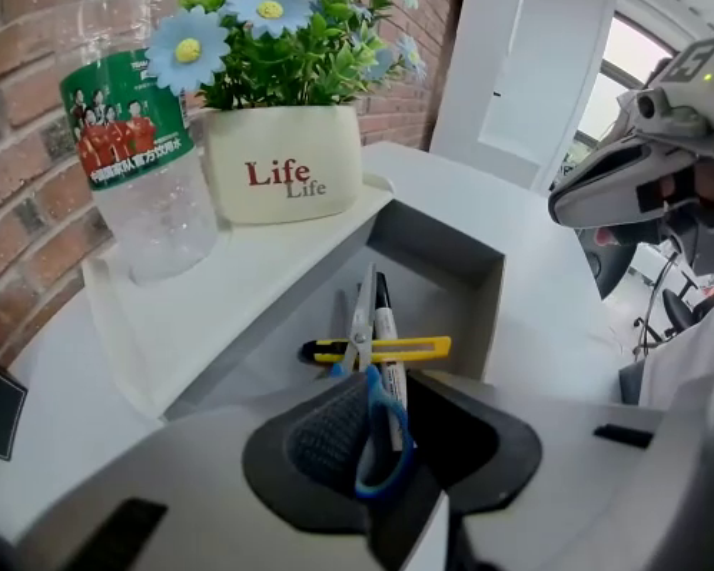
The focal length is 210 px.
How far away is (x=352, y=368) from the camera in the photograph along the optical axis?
0.468 ft

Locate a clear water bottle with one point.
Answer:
(136, 135)

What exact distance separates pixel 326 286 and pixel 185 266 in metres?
0.113

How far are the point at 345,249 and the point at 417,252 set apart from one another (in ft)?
0.254

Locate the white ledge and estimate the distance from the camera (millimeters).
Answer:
[239,274], 121 millimeters

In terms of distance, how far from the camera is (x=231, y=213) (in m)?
0.137

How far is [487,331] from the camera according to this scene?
130 mm

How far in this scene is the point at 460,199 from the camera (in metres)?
0.365

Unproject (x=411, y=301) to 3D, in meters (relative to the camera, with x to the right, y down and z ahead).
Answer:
(0.051, 0.015, 0.199)

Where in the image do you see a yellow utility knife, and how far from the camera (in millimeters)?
(382, 349), 144 millimeters

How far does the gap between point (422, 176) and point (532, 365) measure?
0.416 m

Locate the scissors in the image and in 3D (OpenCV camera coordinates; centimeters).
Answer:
(382, 424), at (1.5, 9.2, 13.1)

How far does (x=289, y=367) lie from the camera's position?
0.493ft

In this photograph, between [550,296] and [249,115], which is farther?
[550,296]

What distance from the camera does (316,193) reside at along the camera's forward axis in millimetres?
139

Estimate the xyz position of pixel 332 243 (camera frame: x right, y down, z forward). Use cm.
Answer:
(-1.7, -2.9, 14.8)

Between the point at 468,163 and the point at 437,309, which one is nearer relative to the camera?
the point at 437,309

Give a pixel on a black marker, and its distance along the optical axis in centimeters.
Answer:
[385, 308], 17.0 centimeters

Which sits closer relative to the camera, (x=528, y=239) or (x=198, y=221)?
(x=198, y=221)

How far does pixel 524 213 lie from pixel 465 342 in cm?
38.1

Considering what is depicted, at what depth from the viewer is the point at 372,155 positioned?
493 millimetres

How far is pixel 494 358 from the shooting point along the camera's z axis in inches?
6.61
